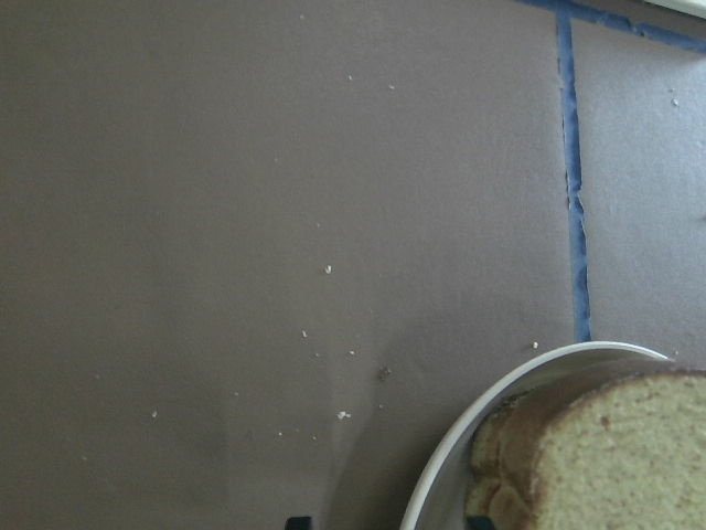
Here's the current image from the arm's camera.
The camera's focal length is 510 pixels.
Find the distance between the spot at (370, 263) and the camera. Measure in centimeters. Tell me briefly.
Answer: In this image, the depth of the spot at (370, 263) is roughly 21.6 cm.
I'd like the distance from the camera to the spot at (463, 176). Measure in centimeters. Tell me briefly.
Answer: Measured from the camera, the spot at (463, 176) is 23.8 cm away.
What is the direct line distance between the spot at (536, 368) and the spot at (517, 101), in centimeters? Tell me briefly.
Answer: distance from the spot at (536, 368) to the spot at (517, 101) is roughly 13.2 cm
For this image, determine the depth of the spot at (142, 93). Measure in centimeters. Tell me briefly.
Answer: The spot at (142, 93) sits 19.1 cm from the camera.
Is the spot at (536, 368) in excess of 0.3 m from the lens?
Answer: no
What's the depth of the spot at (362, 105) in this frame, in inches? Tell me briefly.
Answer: Measured from the camera, the spot at (362, 105) is 8.8 in away.
